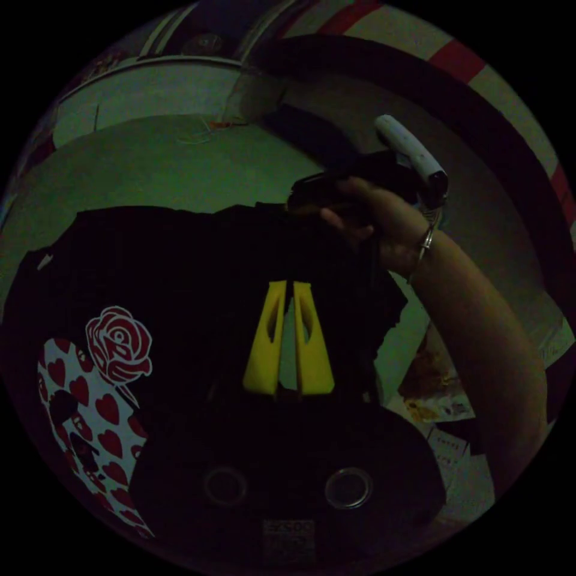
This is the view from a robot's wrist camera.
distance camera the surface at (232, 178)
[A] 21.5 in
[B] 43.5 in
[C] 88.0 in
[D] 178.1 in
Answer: [A]
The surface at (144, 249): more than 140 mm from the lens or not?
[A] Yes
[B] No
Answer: [A]
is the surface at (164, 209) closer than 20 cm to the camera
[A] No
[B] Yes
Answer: [A]
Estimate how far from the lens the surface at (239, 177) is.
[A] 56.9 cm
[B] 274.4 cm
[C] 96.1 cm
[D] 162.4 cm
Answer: [A]
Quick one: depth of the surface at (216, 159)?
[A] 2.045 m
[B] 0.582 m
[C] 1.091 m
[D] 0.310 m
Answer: [B]
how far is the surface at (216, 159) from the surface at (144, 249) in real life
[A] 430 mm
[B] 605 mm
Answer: [B]
